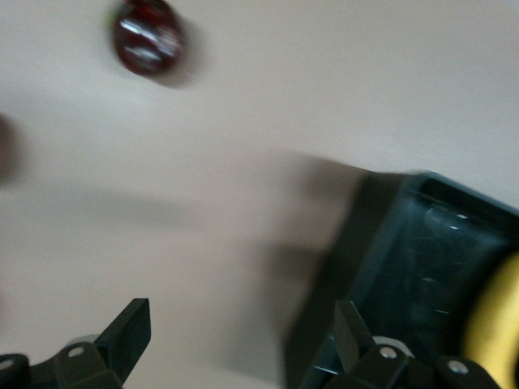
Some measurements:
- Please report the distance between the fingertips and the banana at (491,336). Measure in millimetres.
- 295 millimetres
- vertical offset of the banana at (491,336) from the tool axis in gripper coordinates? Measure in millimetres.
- 91 millimetres down
